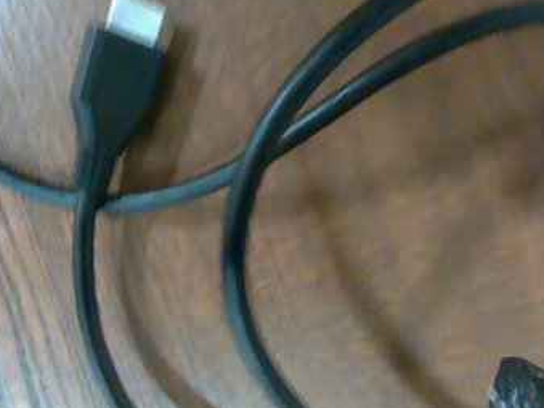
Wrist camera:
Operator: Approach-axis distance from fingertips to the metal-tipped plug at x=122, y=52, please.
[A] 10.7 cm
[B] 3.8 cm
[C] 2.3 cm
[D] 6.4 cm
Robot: [D]
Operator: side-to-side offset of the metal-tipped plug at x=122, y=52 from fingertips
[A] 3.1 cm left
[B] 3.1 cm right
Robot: [A]
